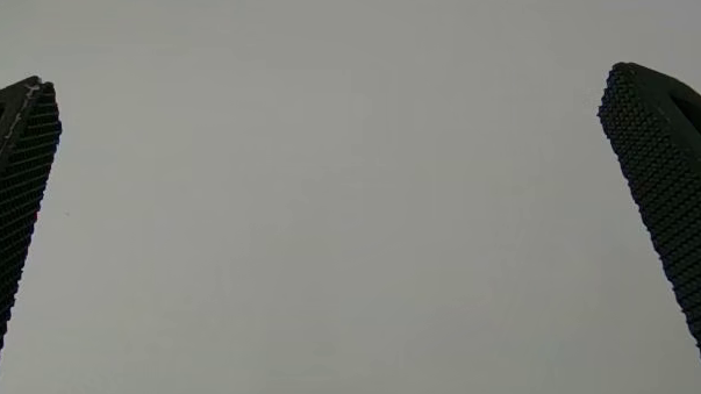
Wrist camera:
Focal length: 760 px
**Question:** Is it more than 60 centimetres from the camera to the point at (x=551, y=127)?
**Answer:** nope

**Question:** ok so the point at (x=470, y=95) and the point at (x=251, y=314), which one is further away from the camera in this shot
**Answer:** the point at (x=470, y=95)

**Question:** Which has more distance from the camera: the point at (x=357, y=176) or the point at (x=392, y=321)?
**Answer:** the point at (x=357, y=176)

